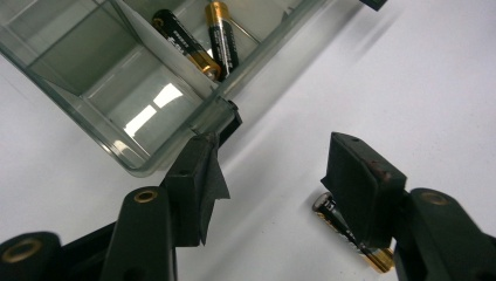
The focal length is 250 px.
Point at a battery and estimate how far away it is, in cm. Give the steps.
Location: (221, 33)
Opposite edges: (212, 41), (233, 37)
Size in the image = √((233 - 212)² + (41 - 37)²) = 21 px
Real size ≈ 1.2 cm
Distance = focal length · real size / size in the image = 250 · 1.2 / 21 = 14.3 cm
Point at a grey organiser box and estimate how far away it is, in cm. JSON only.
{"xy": [87, 47], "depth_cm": 12.0}
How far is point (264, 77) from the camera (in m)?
0.15
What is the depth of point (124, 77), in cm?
14.6
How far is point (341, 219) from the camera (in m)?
0.13
